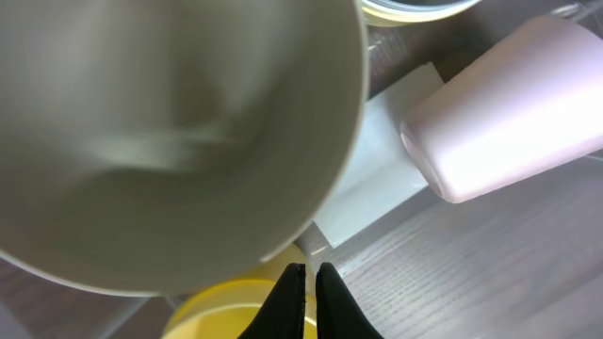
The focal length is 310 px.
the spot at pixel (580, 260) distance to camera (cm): 22.9
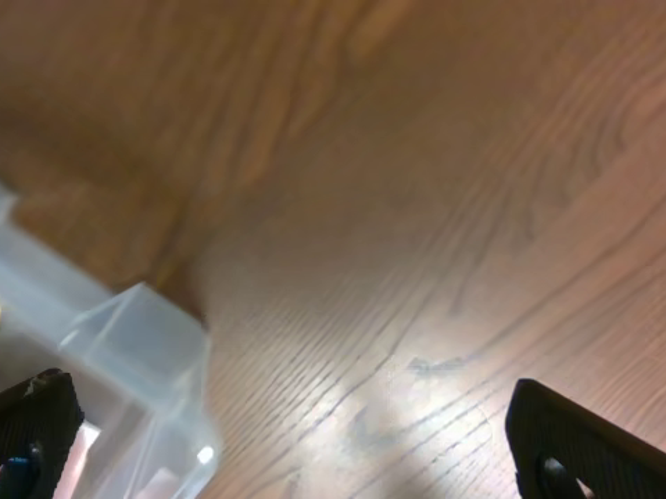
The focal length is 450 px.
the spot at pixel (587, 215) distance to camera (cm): 34.5
